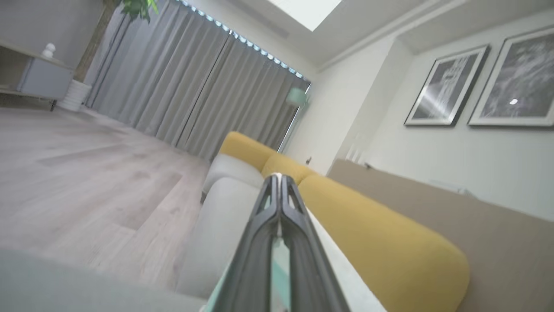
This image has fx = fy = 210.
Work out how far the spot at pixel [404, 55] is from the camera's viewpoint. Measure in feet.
Around 6.5 feet.

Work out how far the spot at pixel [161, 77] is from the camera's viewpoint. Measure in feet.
Around 10.4 feet.

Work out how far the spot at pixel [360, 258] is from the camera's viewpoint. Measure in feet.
Around 2.8 feet.

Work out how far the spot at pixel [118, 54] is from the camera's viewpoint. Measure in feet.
Around 9.8 feet.

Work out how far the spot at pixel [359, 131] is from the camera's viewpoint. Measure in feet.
Around 6.6 feet.

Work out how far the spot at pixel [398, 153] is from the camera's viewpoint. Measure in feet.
Around 5.6 feet.

